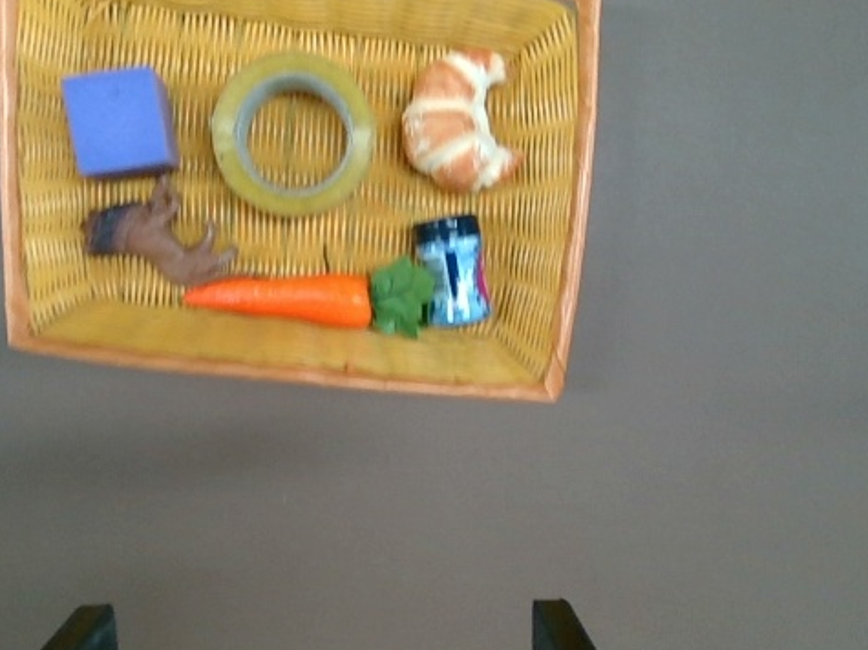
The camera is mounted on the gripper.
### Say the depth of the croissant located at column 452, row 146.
Relative to the camera, the croissant located at column 452, row 146 sits at a depth of 49.5 centimetres.

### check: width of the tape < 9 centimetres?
No

